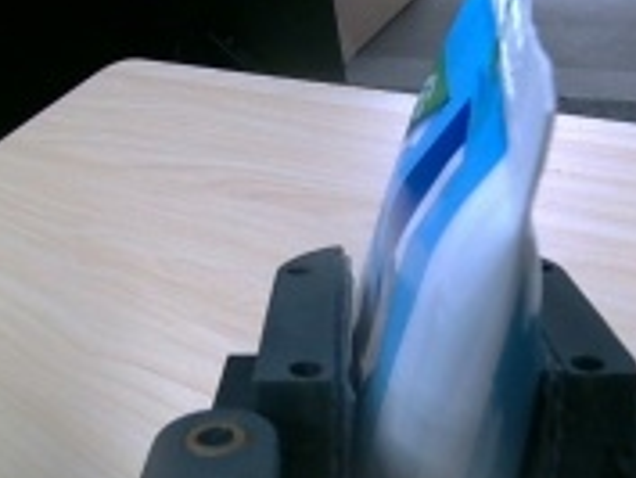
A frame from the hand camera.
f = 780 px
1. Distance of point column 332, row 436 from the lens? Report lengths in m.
0.077m
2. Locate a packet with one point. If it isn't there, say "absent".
column 465, row 267
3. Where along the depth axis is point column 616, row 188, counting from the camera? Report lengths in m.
0.359m
